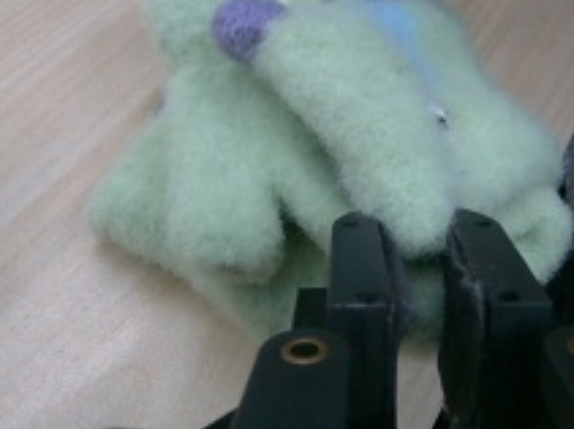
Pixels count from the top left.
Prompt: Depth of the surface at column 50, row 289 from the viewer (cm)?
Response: Approximately 14.1 cm.

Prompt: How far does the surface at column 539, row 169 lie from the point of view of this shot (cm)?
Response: Approximately 11.2 cm.

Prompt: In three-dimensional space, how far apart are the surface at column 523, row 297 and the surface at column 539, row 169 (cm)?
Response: Approximately 5.0 cm.

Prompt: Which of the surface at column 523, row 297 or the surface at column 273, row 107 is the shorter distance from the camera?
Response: The surface at column 523, row 297.

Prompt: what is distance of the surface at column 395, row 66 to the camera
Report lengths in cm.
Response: Approximately 10.8 cm.

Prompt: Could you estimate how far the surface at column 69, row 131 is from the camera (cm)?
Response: Approximately 16.2 cm.

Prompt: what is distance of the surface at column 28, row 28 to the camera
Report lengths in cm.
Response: Approximately 17.7 cm.

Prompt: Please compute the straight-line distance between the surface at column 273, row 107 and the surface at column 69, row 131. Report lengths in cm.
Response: Approximately 6.3 cm.

